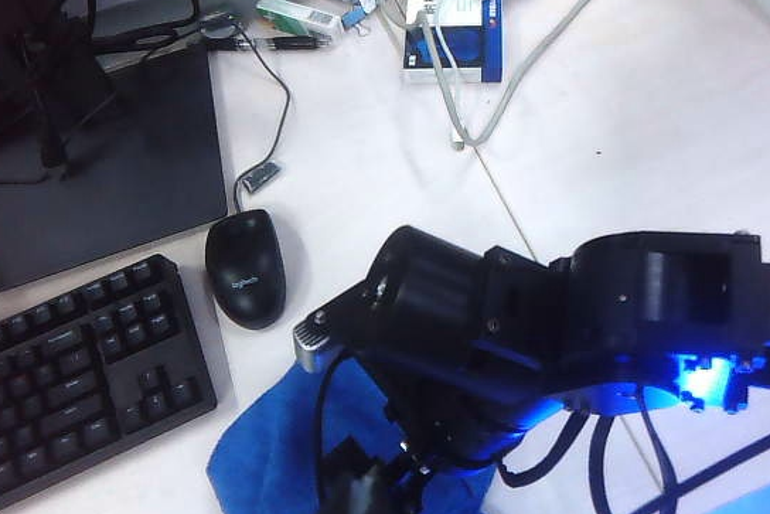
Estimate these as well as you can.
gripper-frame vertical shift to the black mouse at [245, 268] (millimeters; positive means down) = 203
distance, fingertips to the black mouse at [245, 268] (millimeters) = 450
